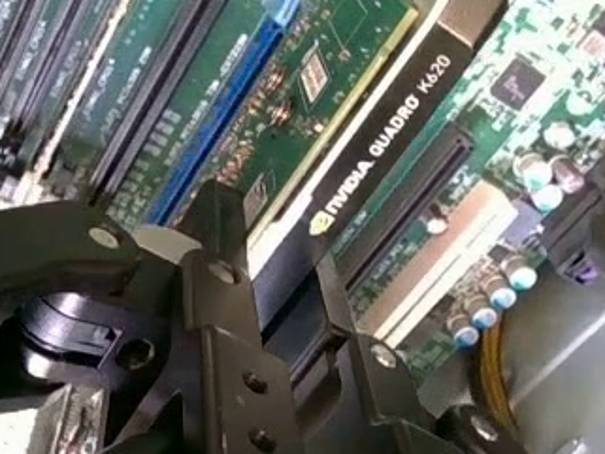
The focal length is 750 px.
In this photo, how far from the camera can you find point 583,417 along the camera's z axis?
216 millimetres

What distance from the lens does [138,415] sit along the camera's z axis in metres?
0.104

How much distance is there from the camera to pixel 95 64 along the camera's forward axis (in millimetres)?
200

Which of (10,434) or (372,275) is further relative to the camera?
(372,275)

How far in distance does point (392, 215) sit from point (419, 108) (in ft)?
0.306

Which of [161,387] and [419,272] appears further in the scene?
[419,272]

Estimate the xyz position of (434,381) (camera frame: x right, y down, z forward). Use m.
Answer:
(0.046, 0.055, 0.267)

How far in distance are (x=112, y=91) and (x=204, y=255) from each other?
0.101 meters

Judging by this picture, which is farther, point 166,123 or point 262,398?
point 166,123

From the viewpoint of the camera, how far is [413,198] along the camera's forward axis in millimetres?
221

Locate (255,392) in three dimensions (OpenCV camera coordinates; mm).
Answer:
(-6, 20, 90)

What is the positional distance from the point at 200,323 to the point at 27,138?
0.129 metres

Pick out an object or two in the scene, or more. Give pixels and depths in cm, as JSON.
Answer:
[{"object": "gpu", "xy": [372, 106], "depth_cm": 13.3}]

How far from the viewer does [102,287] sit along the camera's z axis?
10.6 cm

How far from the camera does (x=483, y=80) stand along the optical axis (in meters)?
0.216

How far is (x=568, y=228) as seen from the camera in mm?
226

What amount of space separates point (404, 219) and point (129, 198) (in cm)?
8.2

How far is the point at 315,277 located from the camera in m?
0.143
